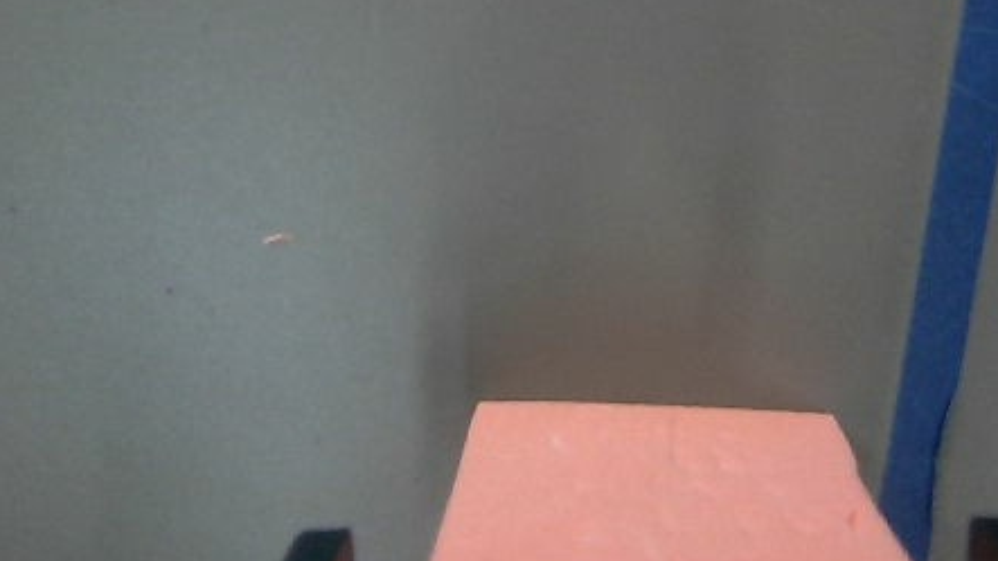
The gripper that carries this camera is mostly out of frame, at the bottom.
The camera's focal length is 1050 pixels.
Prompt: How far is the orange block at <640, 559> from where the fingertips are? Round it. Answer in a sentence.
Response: From the fingertips, the distance to the orange block at <640, 559> comes to 4 centimeters.

